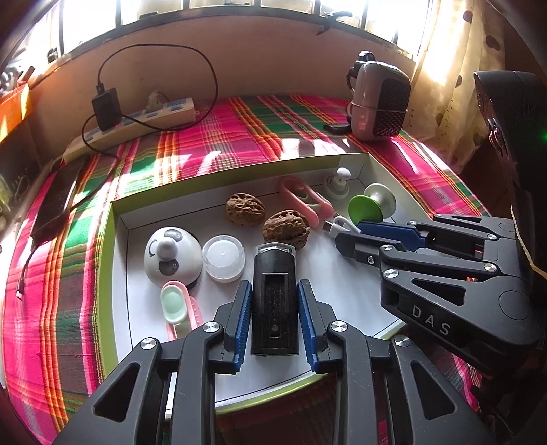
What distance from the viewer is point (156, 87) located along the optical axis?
0.30 m

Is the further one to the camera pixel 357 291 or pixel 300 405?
pixel 357 291

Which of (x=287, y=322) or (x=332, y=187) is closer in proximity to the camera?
(x=287, y=322)

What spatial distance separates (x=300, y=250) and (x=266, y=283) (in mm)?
52

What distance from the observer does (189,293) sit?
126mm

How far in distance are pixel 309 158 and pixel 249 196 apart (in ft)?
0.21

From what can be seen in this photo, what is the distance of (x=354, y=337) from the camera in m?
0.07

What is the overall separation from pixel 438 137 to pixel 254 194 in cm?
74.6

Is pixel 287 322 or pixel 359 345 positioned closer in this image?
pixel 359 345

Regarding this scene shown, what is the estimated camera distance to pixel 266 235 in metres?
0.14

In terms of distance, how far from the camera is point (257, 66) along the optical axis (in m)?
0.34

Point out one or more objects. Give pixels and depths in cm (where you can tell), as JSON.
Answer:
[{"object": "clear round jar", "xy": [224, 258]}, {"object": "white panda-faced dome", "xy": [173, 255], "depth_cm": 12.0}]

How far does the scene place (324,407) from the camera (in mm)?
89

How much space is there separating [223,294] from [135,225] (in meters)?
0.10

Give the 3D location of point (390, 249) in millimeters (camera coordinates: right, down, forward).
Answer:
(65, 9, 104)

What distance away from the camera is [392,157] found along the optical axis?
270 mm

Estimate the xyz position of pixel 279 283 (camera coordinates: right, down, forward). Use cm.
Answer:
(0.3, 2.7, 11.1)

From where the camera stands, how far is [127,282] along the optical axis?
0.12m
